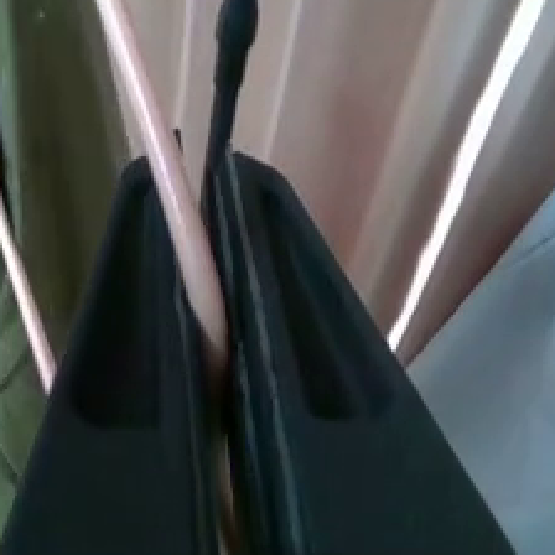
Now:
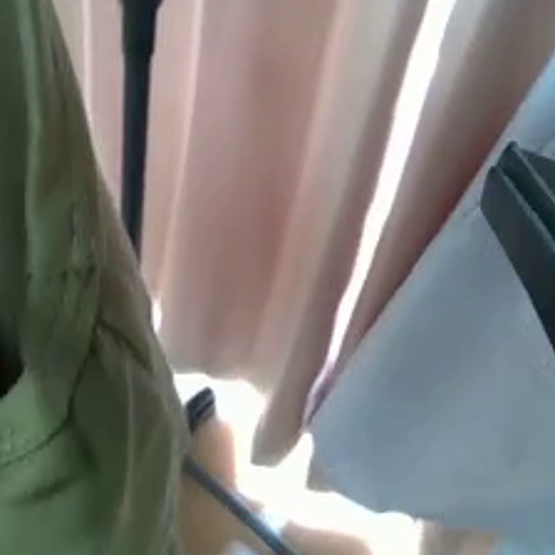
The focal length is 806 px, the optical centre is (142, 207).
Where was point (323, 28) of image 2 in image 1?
[400, 78]
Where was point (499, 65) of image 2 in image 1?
[553, 130]
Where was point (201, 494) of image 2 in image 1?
hidden
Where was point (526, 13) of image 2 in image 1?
out of view
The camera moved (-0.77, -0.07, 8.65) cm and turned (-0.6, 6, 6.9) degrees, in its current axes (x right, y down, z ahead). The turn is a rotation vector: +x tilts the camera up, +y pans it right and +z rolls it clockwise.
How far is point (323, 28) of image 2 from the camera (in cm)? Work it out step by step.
In image 1: (400, 78)
Lens distortion: small
Corrected for the turn = (400, 78) rotated by (0.6, -6, -6.9) degrees = (293, 48)
Disparity in x = 293 − 323 = -30 px
Pixels from centre = 293 − 142 = 151 px
Depth = (focal length × move right − pixels from centre × move ahead) ÷ disparity = (806 × (-0.77) − 151 × 8.65) ÷ (-30) = (-620.62 − 1306.15) ÷ (-30) = -1926.77 ÷ (-30) = 64.2 cm
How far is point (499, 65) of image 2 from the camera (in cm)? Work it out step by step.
In image 1: (553, 130)
Lens distortion: small
Corrected for the turn = (553, 130) rotated by (0.6, -6, -6.9) degrees = (440, 83)
Disparity in x = 440 − 499 = -59 px
Pixels from centre = 440 − 142 = 298 px
Depth = (focal length × move right − pixels from centre × move ahead) ÷ disparity = (806 × (-0.77) − 298 × 8.65) ÷ (-59) = (-620.62 − 2577.7) ÷ (-59) = -3198.32 ÷ (-59) = 54.2 cm
